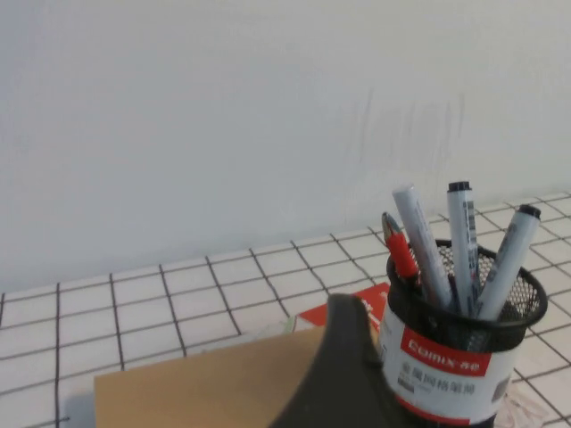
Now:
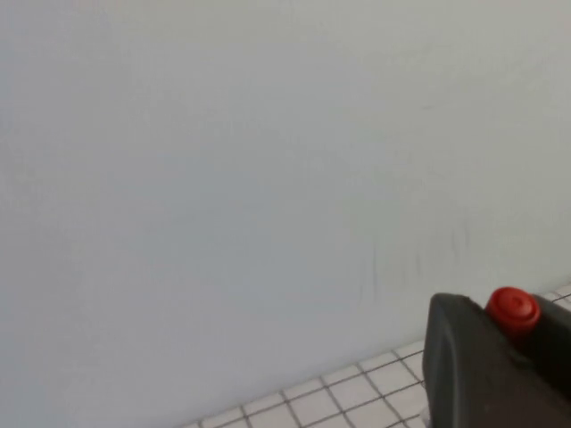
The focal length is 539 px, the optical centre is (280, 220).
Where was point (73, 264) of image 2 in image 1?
[71, 46]
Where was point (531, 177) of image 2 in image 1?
[542, 69]
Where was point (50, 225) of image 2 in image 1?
out of view
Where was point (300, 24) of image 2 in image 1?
out of view
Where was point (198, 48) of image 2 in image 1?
out of view
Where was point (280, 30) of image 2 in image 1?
out of view
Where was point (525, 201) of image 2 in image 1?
[534, 94]
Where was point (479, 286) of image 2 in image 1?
[476, 182]
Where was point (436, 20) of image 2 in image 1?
out of view
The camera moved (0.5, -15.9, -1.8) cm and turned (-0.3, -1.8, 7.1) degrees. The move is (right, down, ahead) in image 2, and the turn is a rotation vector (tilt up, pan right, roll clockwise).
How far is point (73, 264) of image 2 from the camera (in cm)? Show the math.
In image 1: (71, 46)
Lens distortion: small
With the camera's turn undone = (71, 46) rotated by (0.3, 1.8, -7.1) degrees = (70, 71)
Shift in y = 71 - 264 = -193 px
Pixels from centre = 71 - 220 = -149 px
Depth = (focal length · move down - pixels from centre · move ahead) / shift = (539 · (-15.9) - (-149) · (-1.8)) / (-193) = (-8570.1 - 268.2) / (-193) = -8838.3 / (-193) = 45.8 cm
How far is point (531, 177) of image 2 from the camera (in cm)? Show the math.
In image 1: (542, 69)
Lens distortion: small
With the camera's turn undone = (542, 69) rotated by (0.3, 1.8, -7.1) degrees = (542, 31)
Shift in y = 31 - 177 = -146 px
Pixels from centre = 31 - 220 = -189 px
Depth = (focal length · move down - pixels from centre · move ahead) / shift = (539 · (-15.9) - (-189) · (-1.8)) / (-146) = (-8570.1 - 340.2) / (-146) = -8910.3 / (-146) = 61.0 cm
